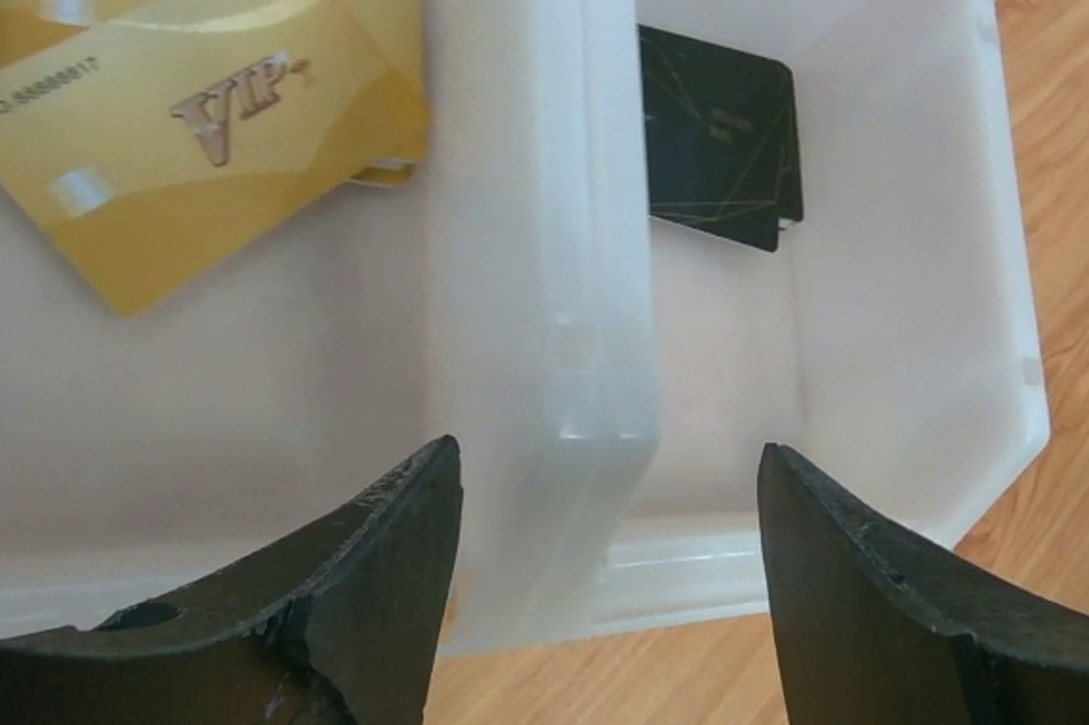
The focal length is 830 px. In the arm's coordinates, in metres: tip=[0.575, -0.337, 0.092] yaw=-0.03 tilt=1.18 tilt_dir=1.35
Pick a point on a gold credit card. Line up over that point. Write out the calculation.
Gold credit card: pixel (161, 134)
Where the gripper would land: (610, 459)
Gap right in the image ~ -0.084 m
Gap up in the image ~ 0.070 m
Image right, in the arm's axes = (cos(yaw), sin(yaw)) = (cos(-0.03), sin(-0.03)) = (1.000, -0.030)
Image up, in the arm's axes = (-sin(yaw), cos(yaw)) = (0.030, 1.000)
Move = gap right * image right + gap up * image up = -0.084 * (1.000, -0.030) + 0.070 * (0.030, 1.000) = (-0.082, 0.073) m
Target = tip + move = (0.575, -0.337) + (-0.082, 0.073) = (0.493, -0.264) m
Length of the move = sqrt((-0.082)**2 + 0.073**2) = 0.110 m
Lined up to begin with (within 0.02 m)? 0.110 >= 0.02, so no
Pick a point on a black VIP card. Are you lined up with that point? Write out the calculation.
Black VIP card: pixel (718, 92)
Where the gripper would land: (610, 459)
Gap right in the image ~ 0.056 m
Gap up in the image ~ 0.118 m
Image right, in the arm's axes = (cos(yaw), sin(yaw)) = (cos(-0.03), sin(-0.03)) = (1.000, -0.030)
Image up, in the arm's axes = (-sin(yaw), cos(yaw)) = (0.030, 1.000)
Move = gap right * image right + gap up * image up = 0.056 * (1.000, -0.030) + 0.118 * (0.030, 1.000) = (0.060, 0.116) m
Target = tip + move = (0.575, -0.337) + (0.060, 0.116) = (0.635, -0.221) m
Length of the move = sqrt(0.060**2 + 0.116**2) = 0.131 m
Lined up (within 0.02 m)? 0.131 >= 0.02, so no
